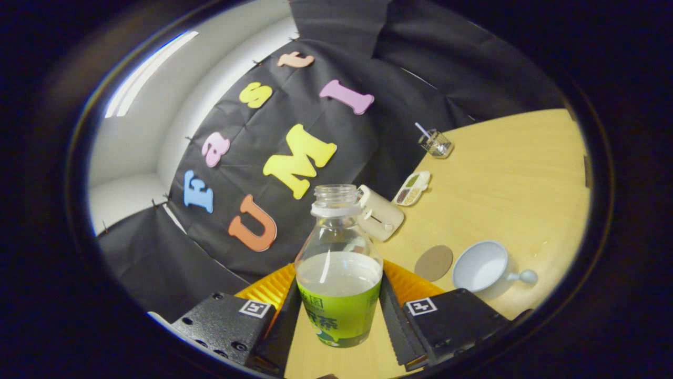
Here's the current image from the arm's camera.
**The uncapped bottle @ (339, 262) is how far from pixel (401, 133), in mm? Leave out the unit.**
839

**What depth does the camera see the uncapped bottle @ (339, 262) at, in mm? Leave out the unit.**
97

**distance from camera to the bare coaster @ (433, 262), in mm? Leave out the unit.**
290

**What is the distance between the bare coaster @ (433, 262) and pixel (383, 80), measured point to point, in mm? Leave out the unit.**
1020

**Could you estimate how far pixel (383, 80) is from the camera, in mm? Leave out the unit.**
745

